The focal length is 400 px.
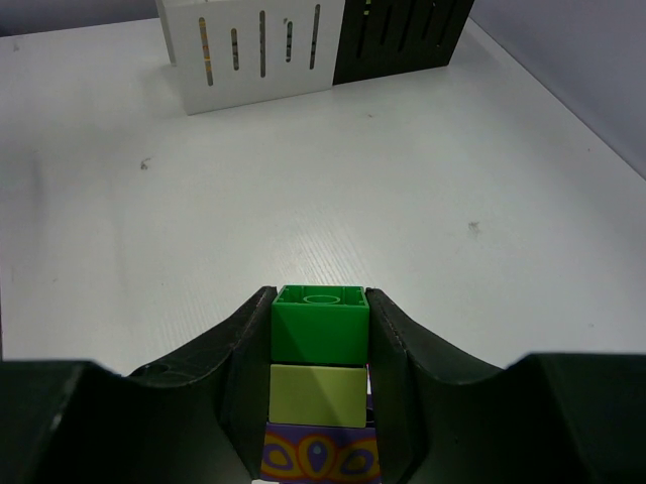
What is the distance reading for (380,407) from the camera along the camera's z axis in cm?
11.0

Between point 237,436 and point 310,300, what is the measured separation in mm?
62

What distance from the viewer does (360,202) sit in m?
0.423

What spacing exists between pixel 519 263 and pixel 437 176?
0.129 metres

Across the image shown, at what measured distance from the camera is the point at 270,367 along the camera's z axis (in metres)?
0.124

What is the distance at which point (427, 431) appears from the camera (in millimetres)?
62

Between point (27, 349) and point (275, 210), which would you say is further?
point (275, 210)

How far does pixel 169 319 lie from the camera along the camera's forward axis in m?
0.332

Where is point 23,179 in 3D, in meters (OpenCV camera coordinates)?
(-0.297, -0.061, 0.395)

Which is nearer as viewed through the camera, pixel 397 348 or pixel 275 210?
pixel 397 348

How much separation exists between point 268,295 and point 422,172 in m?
0.360

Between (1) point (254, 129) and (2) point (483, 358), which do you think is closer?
(2) point (483, 358)

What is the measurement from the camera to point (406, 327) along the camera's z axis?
0.101 metres

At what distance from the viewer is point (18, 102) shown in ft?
1.486

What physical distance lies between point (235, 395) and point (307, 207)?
0.336m

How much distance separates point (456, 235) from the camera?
1.350ft

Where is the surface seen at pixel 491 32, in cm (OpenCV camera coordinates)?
(29.5, -35.7, 67.6)

